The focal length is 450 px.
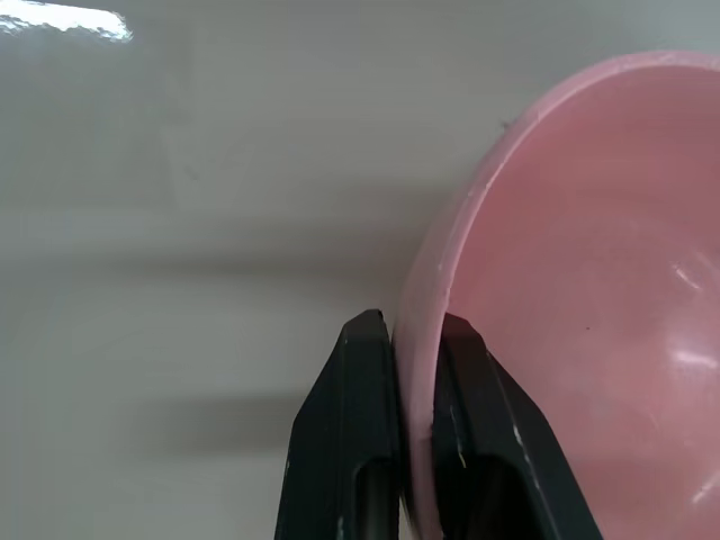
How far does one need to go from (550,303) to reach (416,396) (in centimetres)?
7.0

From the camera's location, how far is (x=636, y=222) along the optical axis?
0.122 m

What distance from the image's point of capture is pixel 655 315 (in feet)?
0.413

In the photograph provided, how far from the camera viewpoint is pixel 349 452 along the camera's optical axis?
0.057m

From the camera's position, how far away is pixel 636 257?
124mm

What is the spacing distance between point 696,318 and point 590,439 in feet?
0.160

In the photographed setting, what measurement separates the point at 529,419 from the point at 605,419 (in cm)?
7.6

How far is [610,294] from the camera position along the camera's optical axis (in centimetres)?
12.3

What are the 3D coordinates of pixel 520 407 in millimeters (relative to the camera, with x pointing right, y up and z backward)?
(24, -20, -64)

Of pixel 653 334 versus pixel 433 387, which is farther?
pixel 653 334

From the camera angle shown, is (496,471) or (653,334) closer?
(496,471)

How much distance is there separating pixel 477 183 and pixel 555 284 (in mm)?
63

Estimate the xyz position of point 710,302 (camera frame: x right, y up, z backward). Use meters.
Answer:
(0.105, -0.009, -0.129)

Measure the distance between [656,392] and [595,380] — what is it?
0.020m

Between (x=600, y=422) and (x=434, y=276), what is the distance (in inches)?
3.35

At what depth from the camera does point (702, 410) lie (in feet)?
0.416

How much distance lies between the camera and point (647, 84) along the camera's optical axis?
0.076 meters

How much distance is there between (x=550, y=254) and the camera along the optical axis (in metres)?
0.117

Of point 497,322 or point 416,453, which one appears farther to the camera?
point 497,322

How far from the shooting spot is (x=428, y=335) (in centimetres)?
6.9

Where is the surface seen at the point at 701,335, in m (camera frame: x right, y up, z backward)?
(0.102, -0.019, -0.128)
